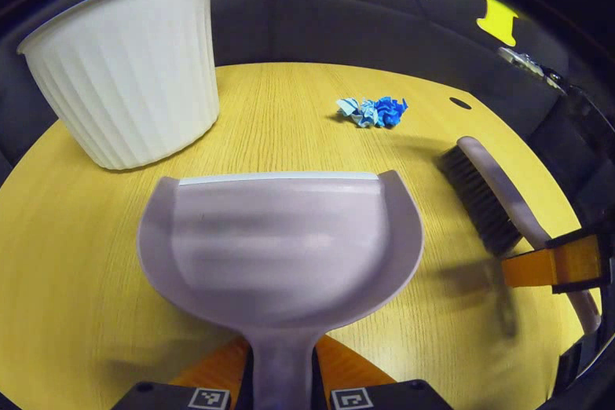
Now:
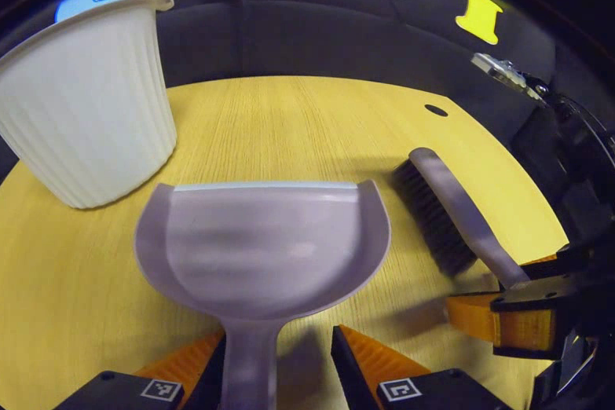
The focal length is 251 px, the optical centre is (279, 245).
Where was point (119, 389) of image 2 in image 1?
on the gripper
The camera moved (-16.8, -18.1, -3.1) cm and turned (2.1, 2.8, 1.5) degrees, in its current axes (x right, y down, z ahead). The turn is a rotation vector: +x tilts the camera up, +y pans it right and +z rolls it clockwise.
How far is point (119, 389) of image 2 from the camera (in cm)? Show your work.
In image 1: it moves with the camera, so can't triangulate
Depth ≈ 6.3 cm
